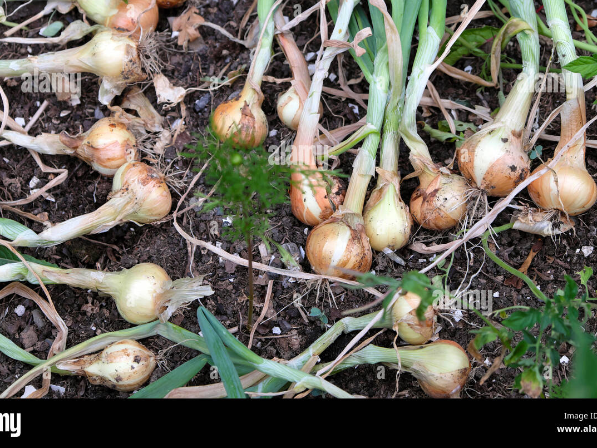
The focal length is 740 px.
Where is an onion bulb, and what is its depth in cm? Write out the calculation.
Position in the image: (567, 171)
Opposite edges: (561, 210), (576, 98)
Apparent size = √((576 - 561)² + (210 - 98)²) = 113 px
Actual size ≈ 11.0 cm
Distance = focal length · actual size / apparent size = 740 · 11.0 / 113 = 72.0 cm
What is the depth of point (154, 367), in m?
0.71
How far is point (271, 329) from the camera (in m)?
0.74
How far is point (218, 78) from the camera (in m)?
0.85
